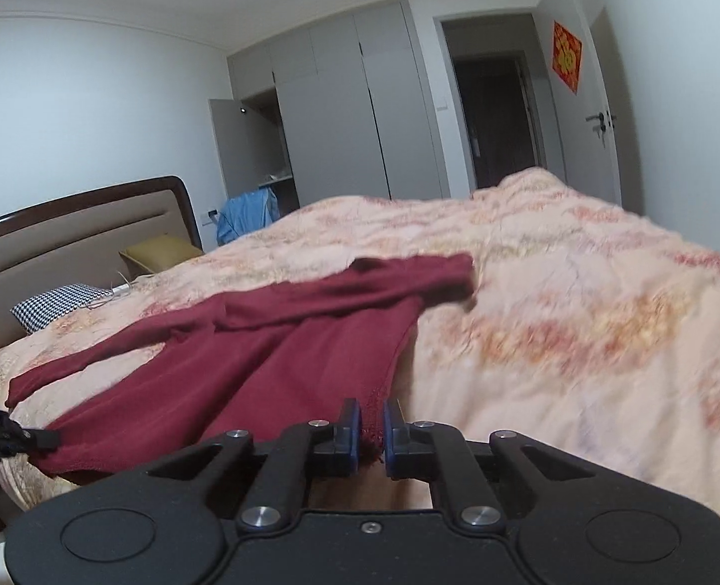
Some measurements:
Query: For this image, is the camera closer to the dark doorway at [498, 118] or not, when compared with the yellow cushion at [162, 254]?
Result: no
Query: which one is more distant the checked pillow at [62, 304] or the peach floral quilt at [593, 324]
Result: the checked pillow
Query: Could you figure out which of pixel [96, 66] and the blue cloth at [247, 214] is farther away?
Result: the blue cloth at [247, 214]
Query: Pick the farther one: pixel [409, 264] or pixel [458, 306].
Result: pixel [409, 264]
